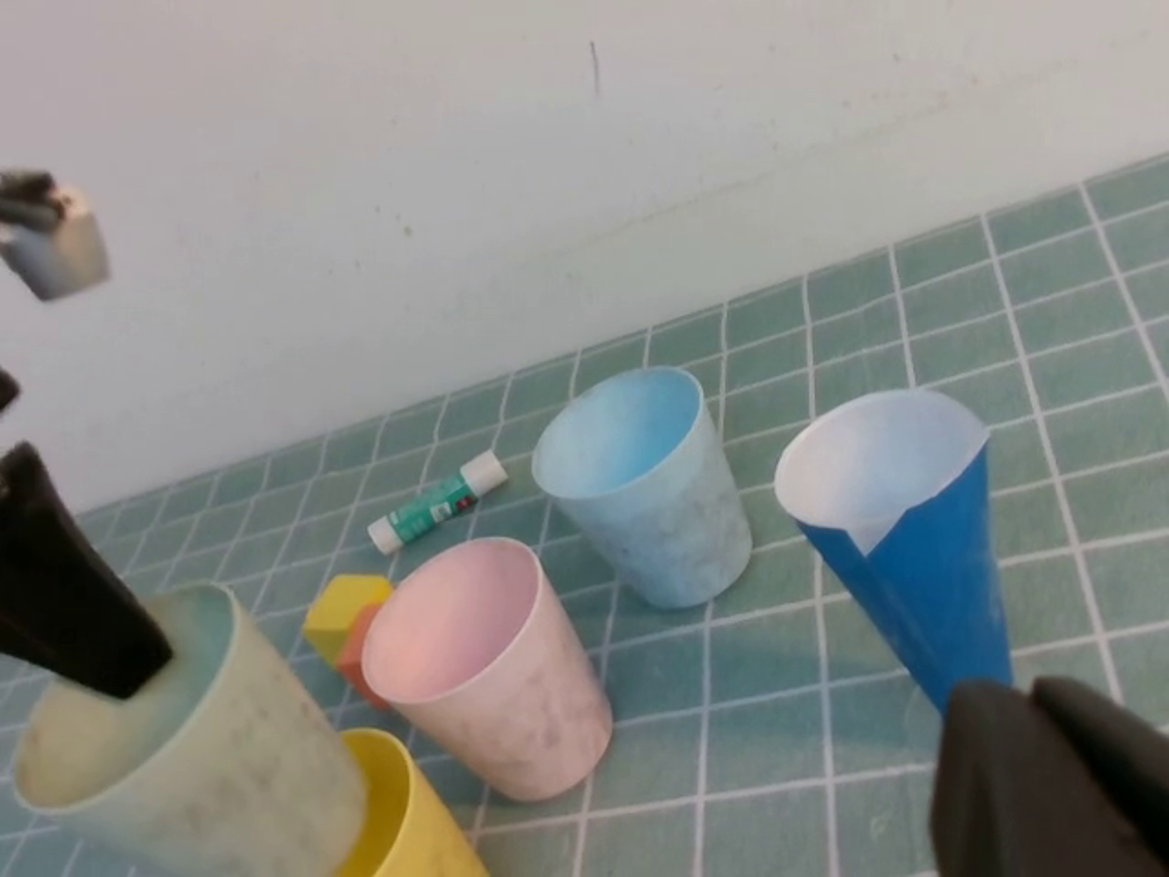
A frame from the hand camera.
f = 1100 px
1. If a cloth were dragged sideways across the view toward the left, which would be the final one it met, the pink cup seen at (472, 647) or the light blue cup seen at (667, 507)?
the pink cup
2. If the photo is flipped horizontally, on which side of the pink cup seen at (472, 647) would the light blue cup seen at (667, 507) appear: right or left?
left
